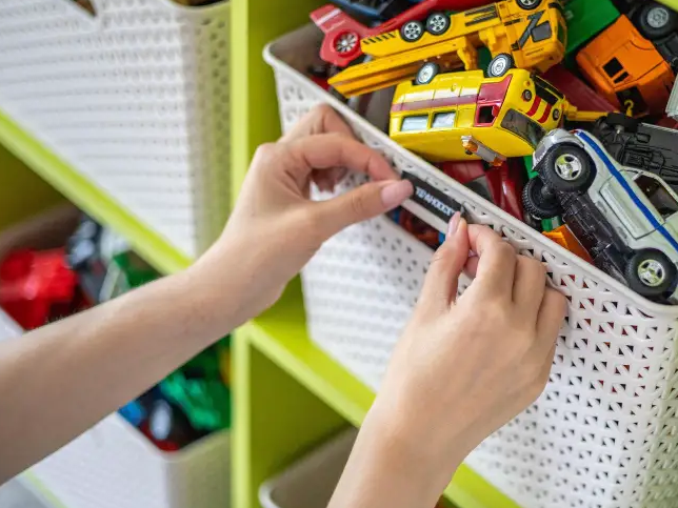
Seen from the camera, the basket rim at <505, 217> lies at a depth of 1001 mm.
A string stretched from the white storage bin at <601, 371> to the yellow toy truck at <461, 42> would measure 223 mm.
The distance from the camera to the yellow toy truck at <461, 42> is 1050 mm.
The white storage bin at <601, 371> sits 1011 mm from the camera.
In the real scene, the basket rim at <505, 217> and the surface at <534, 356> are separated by 84 mm, point to point.
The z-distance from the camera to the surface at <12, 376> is 1104 mm.
